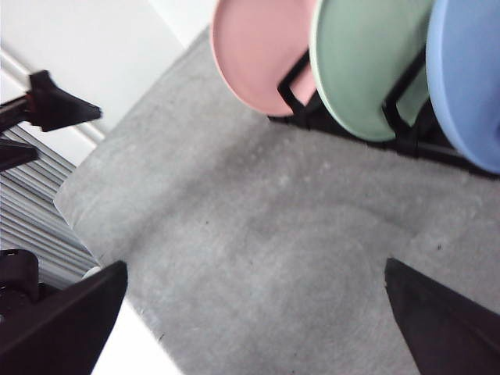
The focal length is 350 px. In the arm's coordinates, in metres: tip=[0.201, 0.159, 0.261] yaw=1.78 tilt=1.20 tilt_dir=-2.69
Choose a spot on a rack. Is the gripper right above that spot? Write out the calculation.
Rack: at (423, 140)
Where the gripper would land: below the picture
Error right in the picture ~ 0.085 m
Error up in the picture ~ 0.238 m
Picture right, in the arm's axes = (cos(yaw), sin(yaw)) = (cos(1.78), sin(1.78)) = (-0.208, 0.978)
Picture up, in the arm's axes = (-sin(yaw), cos(yaw)) = (-0.978, -0.208)
Move = error right * picture right + error up * picture up = 0.085 * (-0.208, 0.978) + 0.238 * (-0.978, -0.208) = (-0.250, 0.034) m
Target = tip + move = (0.201, 0.159) + (-0.250, 0.034) = (-0.049, 0.193) m
Distance to move = sqrt((-0.250)**2 + 0.034**2) = 0.252 m
Lined up (within 0.02 m)? 0.252 >= 0.02, so no
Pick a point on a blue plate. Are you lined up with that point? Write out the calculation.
Blue plate: at (464, 27)
Where the gripper would land: below the picture
Error right in the picture ~ 0.131 m
Error up in the picture ~ 0.203 m
Picture right, in the arm's axes = (cos(yaw), sin(yaw)) = (cos(1.78), sin(1.78)) = (-0.208, 0.978)
Picture up, in the arm's axes = (-sin(yaw), cos(yaw)) = (-0.978, -0.208)
Move = error right * picture right + error up * picture up = 0.131 * (-0.208, 0.978) + 0.203 * (-0.978, -0.208) = (-0.226, 0.086) m
Target = tip + move = (0.201, 0.159) + (-0.226, 0.086) = (-0.025, 0.245) m
Distance to move = sqrt((-0.226)**2 + 0.086**2) = 0.242 m
Lined up (within 0.02 m)? 0.242 >= 0.02, so no
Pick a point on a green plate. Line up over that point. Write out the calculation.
Green plate: at (365, 41)
Where the gripper would land: below the picture
Error right in the picture ~ 0.068 m
Error up in the picture ~ 0.300 m
Picture right, in the arm's axes = (cos(yaw), sin(yaw)) = (cos(1.78), sin(1.78)) = (-0.208, 0.978)
Picture up, in the arm's axes = (-sin(yaw), cos(yaw)) = (-0.978, -0.208)
Move = error right * picture right + error up * picture up = 0.068 * (-0.208, 0.978) + 0.300 * (-0.978, -0.208) = (-0.308, 0.004) m
Target = tip + move = (0.201, 0.159) + (-0.308, 0.004) = (-0.107, 0.163) m
Distance to move = sqrt((-0.308)**2 + 0.004**2) = 0.308 m
Already lined up (within 0.02 m)? 0.308 >= 0.02, so no
